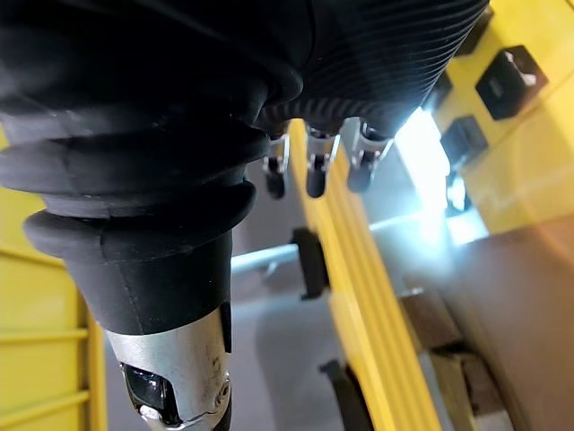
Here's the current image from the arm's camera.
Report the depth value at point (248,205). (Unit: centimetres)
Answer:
7.3
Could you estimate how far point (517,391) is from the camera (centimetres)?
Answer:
44.4
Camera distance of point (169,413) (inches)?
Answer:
3.6
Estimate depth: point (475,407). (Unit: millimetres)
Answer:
459
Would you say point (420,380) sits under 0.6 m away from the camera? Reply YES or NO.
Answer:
YES
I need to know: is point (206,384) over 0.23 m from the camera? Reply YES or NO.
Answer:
NO
